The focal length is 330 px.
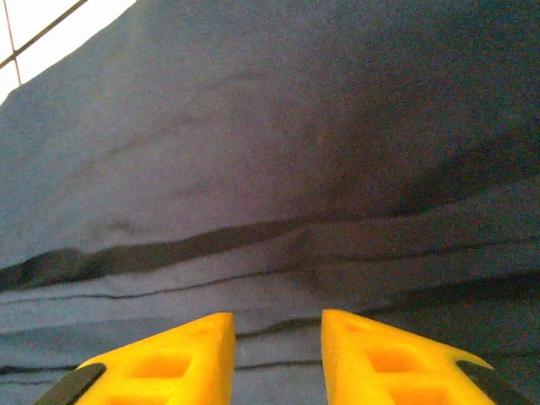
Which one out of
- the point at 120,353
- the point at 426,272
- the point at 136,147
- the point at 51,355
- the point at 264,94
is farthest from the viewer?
the point at 51,355

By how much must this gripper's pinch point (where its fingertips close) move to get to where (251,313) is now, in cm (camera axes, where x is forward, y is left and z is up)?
(3.8, 0.9, -0.8)

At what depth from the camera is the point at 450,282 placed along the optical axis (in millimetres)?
100

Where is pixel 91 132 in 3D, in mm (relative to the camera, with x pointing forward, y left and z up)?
(169, 91, 37)

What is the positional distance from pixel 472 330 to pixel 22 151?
0.240m

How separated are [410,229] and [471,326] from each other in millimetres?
33

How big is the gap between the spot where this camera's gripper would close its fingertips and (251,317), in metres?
0.040

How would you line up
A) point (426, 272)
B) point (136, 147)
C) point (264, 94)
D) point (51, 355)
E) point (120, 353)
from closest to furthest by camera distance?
1. point (120, 353)
2. point (426, 272)
3. point (264, 94)
4. point (136, 147)
5. point (51, 355)

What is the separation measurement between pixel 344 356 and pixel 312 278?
0.054m

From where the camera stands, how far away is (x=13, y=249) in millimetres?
205

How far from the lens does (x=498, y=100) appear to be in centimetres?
9.3

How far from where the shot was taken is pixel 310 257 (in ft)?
0.394

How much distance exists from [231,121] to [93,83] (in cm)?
8.6

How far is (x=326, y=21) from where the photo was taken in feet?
0.374

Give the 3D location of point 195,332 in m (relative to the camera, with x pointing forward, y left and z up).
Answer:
(0.077, 0.017, -0.030)

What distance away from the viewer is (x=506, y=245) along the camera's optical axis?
9.4 centimetres

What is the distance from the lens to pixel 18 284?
0.194 m

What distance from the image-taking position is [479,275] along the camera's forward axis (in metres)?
0.097

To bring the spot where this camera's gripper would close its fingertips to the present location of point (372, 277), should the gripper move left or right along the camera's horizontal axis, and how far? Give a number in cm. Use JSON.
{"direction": "right", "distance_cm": 3.2}

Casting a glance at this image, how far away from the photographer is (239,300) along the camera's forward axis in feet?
0.439

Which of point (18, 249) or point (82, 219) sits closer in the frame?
point (82, 219)

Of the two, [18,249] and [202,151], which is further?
[18,249]

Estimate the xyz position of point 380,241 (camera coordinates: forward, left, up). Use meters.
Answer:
(0.109, -0.036, -0.012)

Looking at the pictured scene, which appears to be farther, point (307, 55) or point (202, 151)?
point (202, 151)

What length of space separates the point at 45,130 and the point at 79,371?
0.170 m

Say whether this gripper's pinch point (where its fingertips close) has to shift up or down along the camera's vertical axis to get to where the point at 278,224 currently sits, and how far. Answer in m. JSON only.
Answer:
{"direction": "up", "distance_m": 0.027}

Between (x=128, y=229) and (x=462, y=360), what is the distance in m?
0.144
